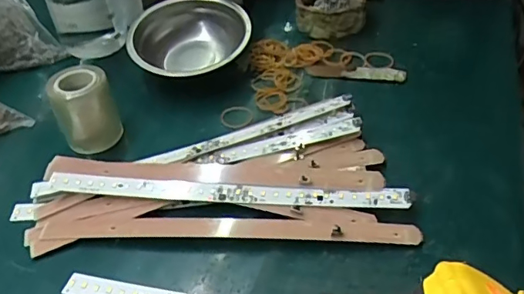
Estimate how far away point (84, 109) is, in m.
0.427
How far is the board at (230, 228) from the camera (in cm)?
37.6
